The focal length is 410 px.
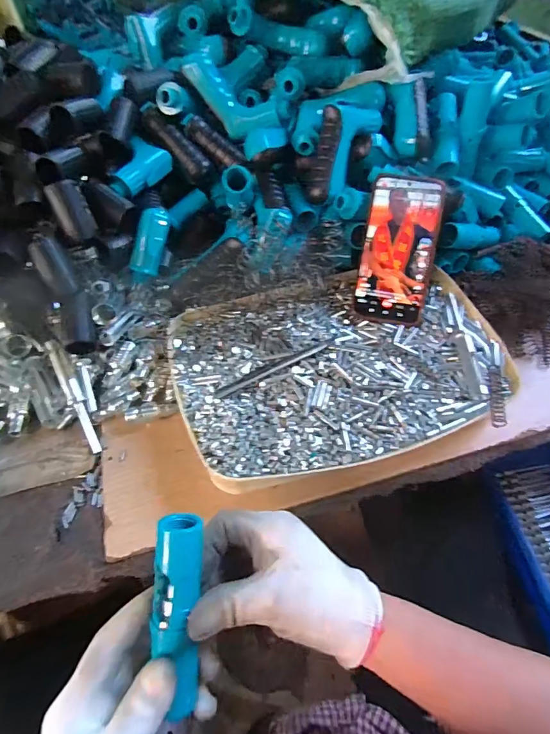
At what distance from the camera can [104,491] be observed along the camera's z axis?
40.3 centimetres

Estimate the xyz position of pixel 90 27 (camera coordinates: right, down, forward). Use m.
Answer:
(-0.792, -1.454, 1.776)

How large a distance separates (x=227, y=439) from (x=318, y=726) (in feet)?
0.903

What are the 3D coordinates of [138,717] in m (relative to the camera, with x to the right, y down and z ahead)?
(-0.077, 0.198, 0.234)

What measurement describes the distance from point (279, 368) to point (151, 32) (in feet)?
1.749

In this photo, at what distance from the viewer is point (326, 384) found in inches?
15.79

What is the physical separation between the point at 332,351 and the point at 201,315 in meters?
0.155

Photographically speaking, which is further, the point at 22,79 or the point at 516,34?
the point at 516,34

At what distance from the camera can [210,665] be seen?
0.278 meters

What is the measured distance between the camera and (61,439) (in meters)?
0.445

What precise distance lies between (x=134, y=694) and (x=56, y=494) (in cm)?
21.9

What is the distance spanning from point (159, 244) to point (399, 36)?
36.6cm

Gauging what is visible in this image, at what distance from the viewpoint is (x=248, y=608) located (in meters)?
0.255

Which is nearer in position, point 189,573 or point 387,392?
point 189,573

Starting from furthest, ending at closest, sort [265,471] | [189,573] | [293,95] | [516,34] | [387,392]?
[516,34] > [293,95] > [387,392] > [265,471] > [189,573]

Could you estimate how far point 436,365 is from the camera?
17.17 inches

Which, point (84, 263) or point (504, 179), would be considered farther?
point (504, 179)

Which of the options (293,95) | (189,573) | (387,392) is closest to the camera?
(189,573)

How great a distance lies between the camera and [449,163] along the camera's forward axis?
20.53 inches

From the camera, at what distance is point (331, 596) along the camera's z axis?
261mm

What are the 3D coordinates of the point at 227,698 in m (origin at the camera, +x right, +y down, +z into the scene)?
(-0.084, 0.580, 0.726)

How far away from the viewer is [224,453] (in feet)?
1.202

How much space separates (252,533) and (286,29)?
63.6 cm
